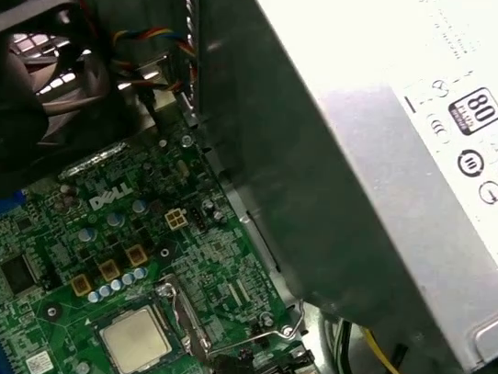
i need the depth for the small square silvery cpu at pixel column 135, row 342 -> 21.0 cm.
Would you mind estimating how wide the small square silvery cpu at pixel column 135, row 342 is? -> 3.4 cm.
Give me the range from the camera to the green motherboard at pixel column 56, row 271. -> 21.8 cm.
